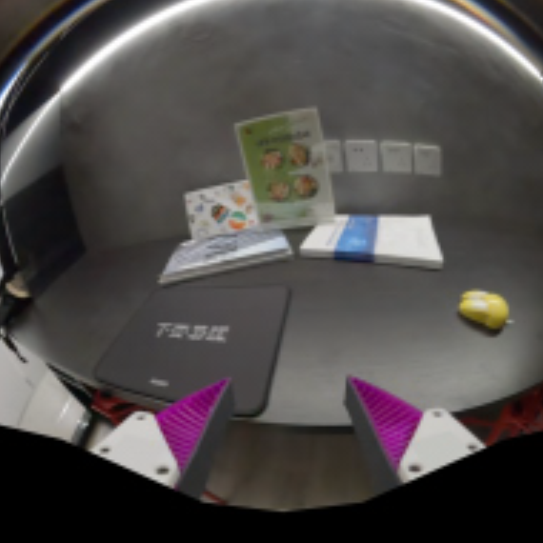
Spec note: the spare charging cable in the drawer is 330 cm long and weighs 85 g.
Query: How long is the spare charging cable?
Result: The spare charging cable is 330 cm long.
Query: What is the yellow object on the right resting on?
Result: The dark tabletop
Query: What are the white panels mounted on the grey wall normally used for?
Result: Plugging in electrical devices
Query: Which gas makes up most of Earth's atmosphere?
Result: Nitrogen
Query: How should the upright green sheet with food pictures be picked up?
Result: Grip it gently without bending it
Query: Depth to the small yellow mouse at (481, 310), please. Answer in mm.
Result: 261 mm
